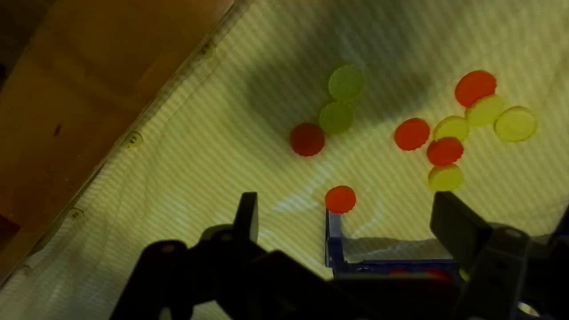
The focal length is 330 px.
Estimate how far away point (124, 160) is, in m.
0.323
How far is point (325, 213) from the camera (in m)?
0.349
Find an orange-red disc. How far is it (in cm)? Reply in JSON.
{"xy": [340, 196], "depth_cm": 33.5}
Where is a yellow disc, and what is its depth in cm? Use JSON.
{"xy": [516, 121], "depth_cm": 28.5}
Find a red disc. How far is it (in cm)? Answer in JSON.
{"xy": [307, 134], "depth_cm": 29.8}
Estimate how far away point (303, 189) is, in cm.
33.1
